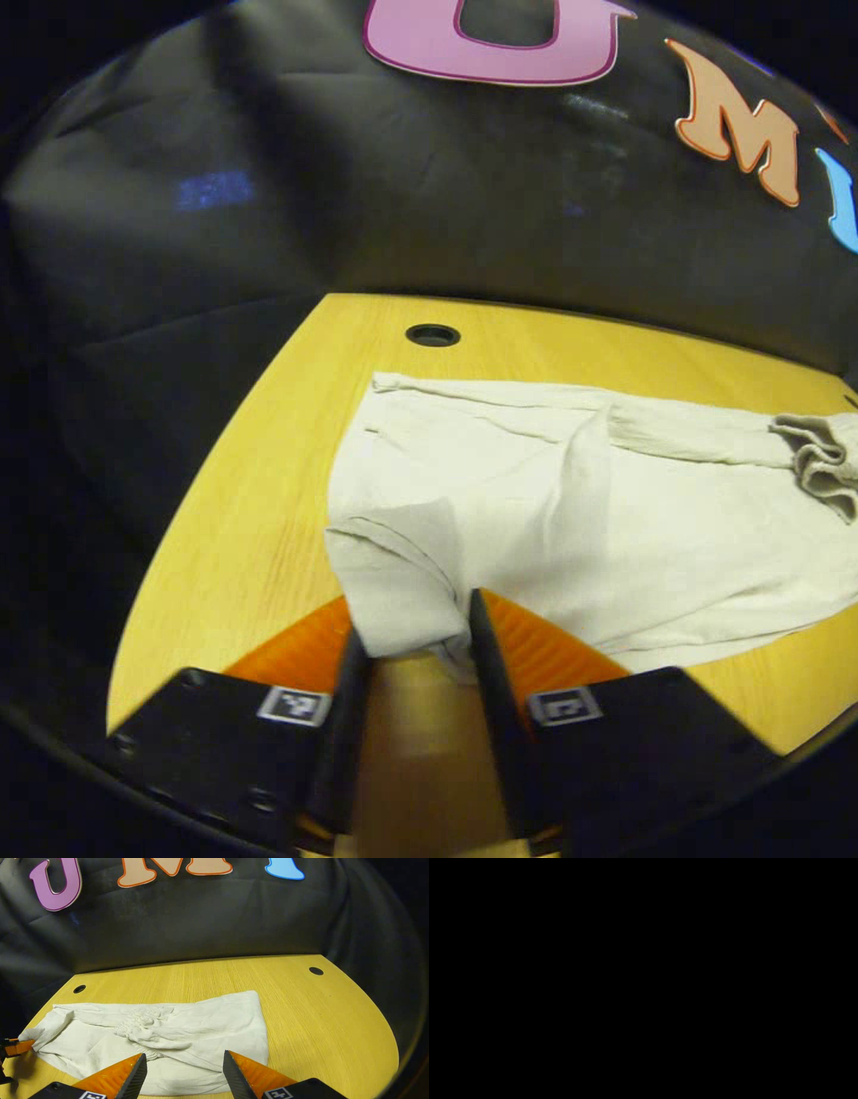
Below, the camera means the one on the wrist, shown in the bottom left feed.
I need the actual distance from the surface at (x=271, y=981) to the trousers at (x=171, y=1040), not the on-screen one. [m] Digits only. 0.360
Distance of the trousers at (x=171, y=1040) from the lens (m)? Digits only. 0.233
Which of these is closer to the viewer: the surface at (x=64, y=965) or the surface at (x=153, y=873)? surface at (x=153, y=873)
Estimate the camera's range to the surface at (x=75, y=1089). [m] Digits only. 0.046
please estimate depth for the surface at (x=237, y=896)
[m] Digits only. 0.479
